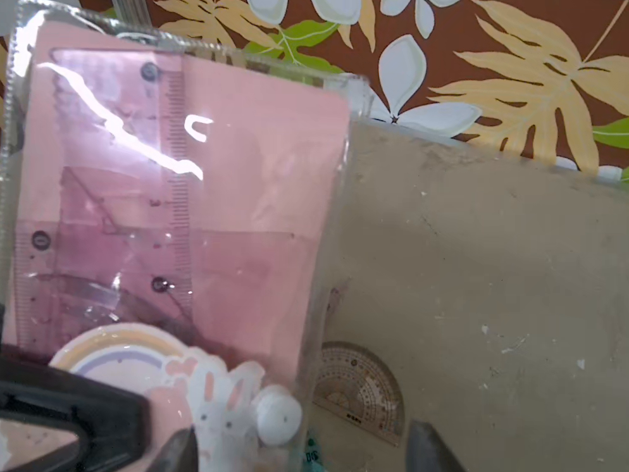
Query: If the image is covered over from the top downward, is the pouch hidden before the white snap button at (x=278, y=417)?
(A) no
(B) yes
Result: B
Query: With a dark bar growing down from the image's top, would the white snap button at (x=278, y=417) stay uncovered longer than the pouch?
(A) yes
(B) no
Result: A
